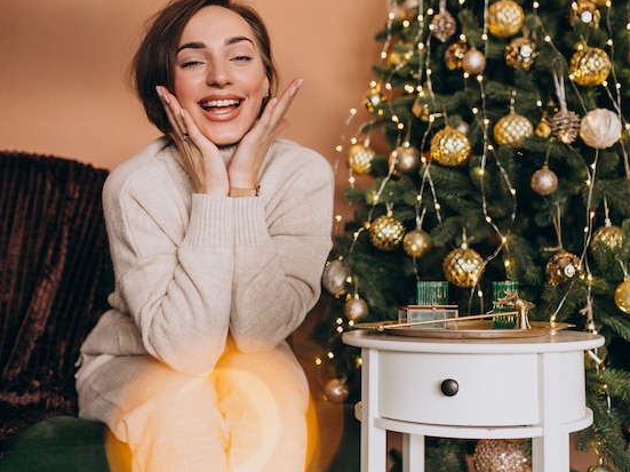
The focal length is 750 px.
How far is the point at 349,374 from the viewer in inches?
70.7

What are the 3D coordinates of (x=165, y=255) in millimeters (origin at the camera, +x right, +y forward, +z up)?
(-295, 1483, -38)

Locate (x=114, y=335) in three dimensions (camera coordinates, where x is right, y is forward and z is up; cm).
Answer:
(-42, 159, -21)

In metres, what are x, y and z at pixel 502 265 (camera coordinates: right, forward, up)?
(0.43, 1.70, -0.07)

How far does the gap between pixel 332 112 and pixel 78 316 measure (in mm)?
920

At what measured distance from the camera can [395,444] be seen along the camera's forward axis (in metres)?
2.10

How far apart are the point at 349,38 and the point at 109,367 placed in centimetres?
122

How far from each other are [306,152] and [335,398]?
579 mm

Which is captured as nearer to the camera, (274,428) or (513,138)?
(274,428)

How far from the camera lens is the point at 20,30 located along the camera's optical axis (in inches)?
88.9

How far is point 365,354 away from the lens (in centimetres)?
128

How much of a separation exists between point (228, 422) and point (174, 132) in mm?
627

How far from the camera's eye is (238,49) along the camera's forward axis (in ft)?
5.51

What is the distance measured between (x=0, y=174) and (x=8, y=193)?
6cm

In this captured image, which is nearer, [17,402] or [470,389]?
[470,389]

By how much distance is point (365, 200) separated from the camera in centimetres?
185

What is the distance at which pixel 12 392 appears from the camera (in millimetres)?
1711

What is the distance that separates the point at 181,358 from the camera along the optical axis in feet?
4.56

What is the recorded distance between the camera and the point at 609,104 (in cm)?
175

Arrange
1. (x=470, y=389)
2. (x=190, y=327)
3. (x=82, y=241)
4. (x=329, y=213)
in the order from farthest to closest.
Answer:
(x=82, y=241), (x=329, y=213), (x=190, y=327), (x=470, y=389)

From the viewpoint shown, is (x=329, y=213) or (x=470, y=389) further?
(x=329, y=213)

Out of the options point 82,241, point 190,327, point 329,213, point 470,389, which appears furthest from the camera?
point 82,241

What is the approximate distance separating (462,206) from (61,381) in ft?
3.40
